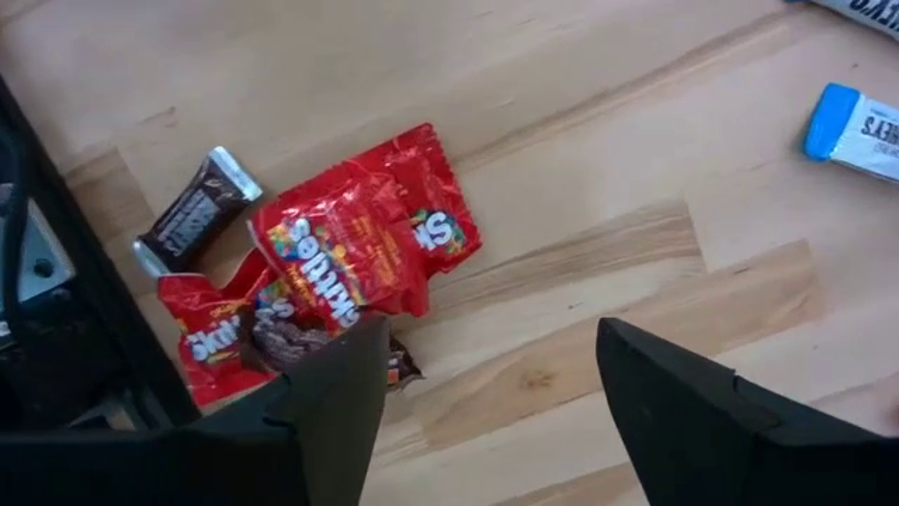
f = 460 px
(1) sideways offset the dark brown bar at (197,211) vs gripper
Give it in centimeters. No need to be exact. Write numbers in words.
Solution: left thirteen centimetres
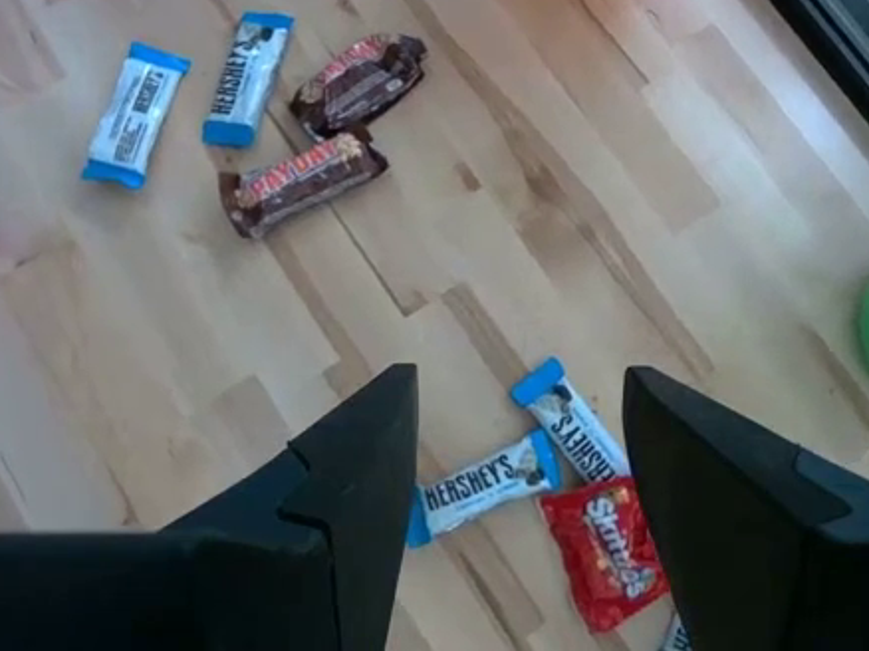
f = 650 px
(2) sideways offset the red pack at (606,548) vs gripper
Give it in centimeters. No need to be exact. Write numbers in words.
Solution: right six centimetres
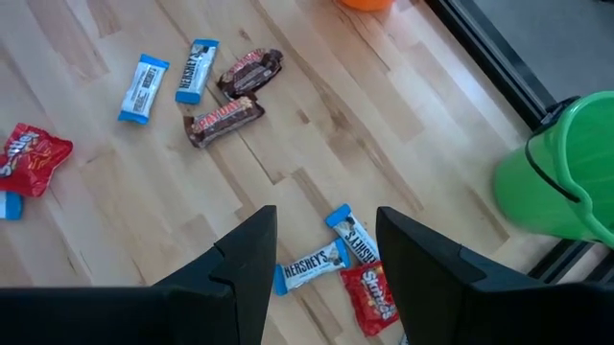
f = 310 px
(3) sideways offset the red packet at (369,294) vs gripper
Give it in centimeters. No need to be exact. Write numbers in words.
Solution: right six centimetres
